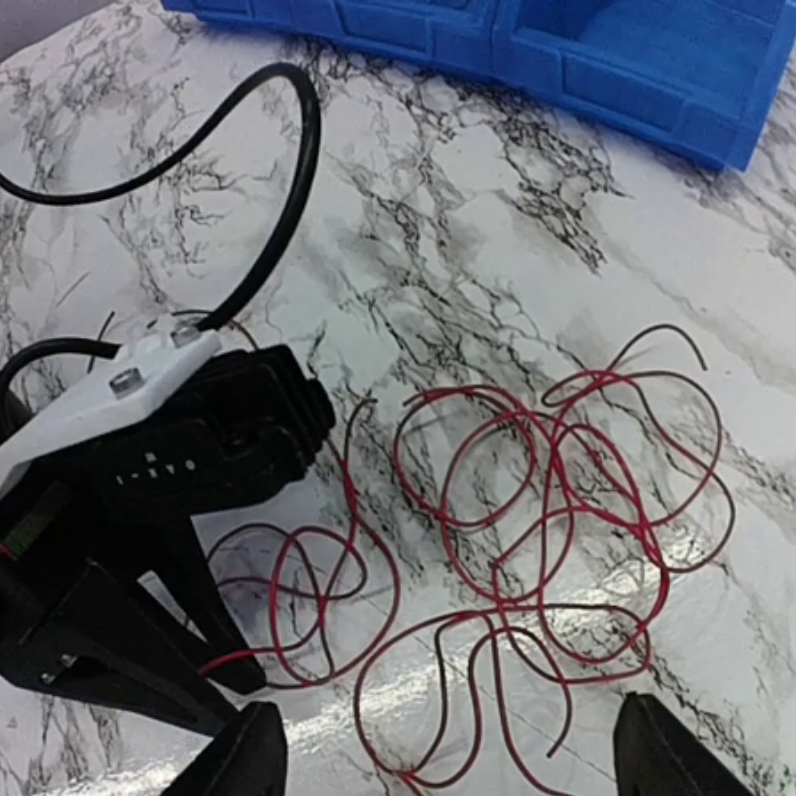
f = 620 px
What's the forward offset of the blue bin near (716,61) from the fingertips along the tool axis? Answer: The approach depth from the fingertips to the blue bin near (716,61) is about 0.359 m.
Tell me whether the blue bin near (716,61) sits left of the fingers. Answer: No.
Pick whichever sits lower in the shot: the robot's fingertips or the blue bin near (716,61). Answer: In the shot, the robot's fingertips appear lower than the blue bin near (716,61).
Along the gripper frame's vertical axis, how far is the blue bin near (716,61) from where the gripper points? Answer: For the arm to point straight at the blue bin near (716,61), its up/down shift in the end effector's frame is 0.161 m up.
